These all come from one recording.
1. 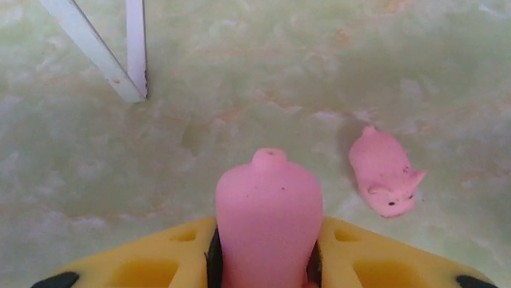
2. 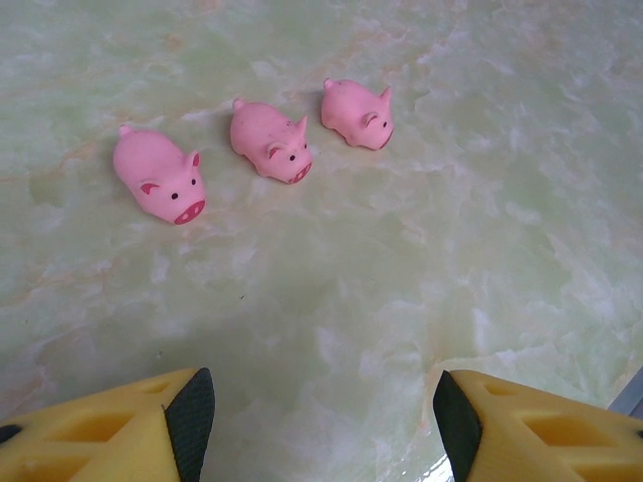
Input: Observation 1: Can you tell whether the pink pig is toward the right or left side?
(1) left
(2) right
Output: (2) right
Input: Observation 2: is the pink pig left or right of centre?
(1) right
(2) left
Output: (2) left
